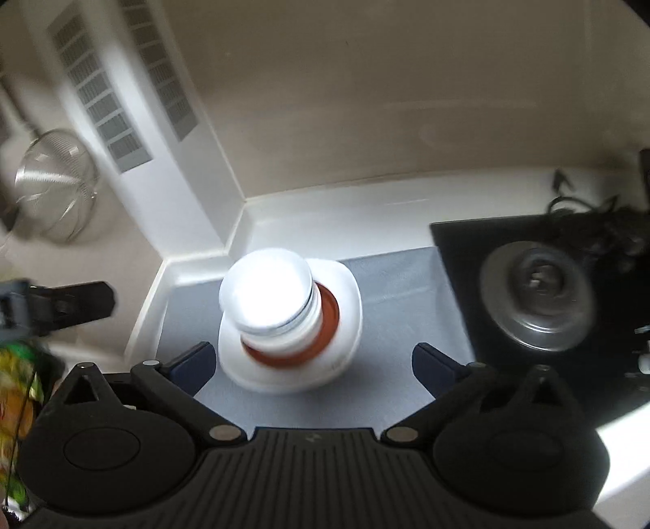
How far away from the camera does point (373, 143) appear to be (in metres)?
0.50

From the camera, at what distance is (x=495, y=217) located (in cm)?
45.5

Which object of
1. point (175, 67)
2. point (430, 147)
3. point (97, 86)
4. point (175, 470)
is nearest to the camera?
point (175, 470)

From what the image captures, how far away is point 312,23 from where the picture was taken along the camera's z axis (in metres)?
0.34

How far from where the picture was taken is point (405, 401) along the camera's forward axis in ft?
1.05

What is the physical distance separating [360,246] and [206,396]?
339 mm

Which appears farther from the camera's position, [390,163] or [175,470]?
[390,163]

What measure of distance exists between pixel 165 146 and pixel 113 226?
17.8 centimetres

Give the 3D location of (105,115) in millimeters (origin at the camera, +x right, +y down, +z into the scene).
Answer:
(-328, -243, 322)

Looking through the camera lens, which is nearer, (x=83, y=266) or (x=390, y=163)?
(x=83, y=266)

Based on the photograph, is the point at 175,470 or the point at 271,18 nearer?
the point at 175,470

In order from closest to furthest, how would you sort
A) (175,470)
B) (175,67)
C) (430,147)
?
1. (175,470)
2. (175,67)
3. (430,147)

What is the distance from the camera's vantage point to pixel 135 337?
17.86 inches

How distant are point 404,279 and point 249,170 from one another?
363mm

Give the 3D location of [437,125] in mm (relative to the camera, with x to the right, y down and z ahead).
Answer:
(204, -263, 457)

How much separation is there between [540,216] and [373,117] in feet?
1.13

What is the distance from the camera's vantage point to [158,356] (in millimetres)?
458

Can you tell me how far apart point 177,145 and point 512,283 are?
53.7cm

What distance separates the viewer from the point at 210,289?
52.3cm

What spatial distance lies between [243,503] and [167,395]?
0.04 meters

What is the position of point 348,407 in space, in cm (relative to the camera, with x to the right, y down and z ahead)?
(3.2, 15.6, 33.4)

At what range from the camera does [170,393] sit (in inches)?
2.72

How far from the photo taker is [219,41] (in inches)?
14.09
